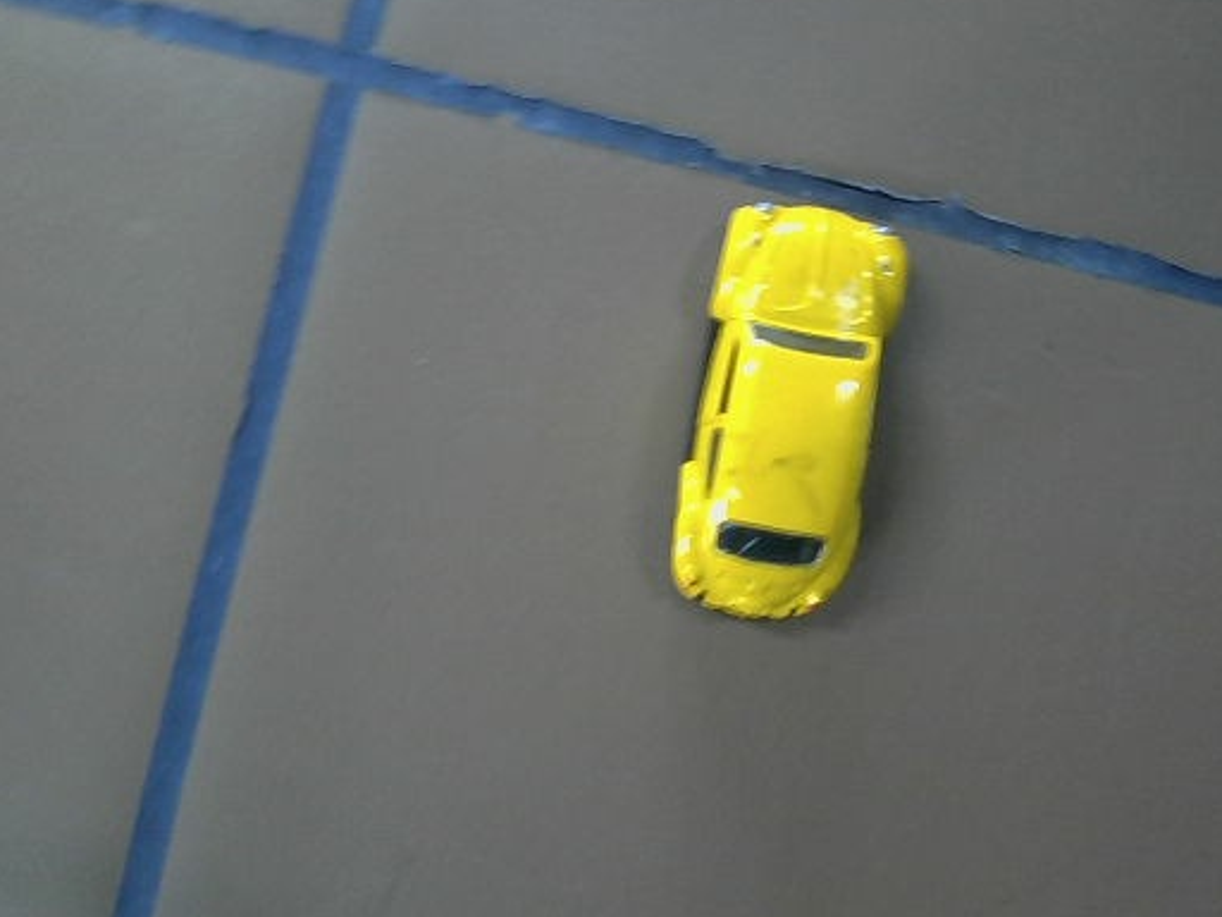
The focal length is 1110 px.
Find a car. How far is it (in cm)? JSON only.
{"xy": [807, 297], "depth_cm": 27.4}
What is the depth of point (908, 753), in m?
0.298
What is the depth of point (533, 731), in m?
0.294
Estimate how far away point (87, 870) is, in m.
0.288
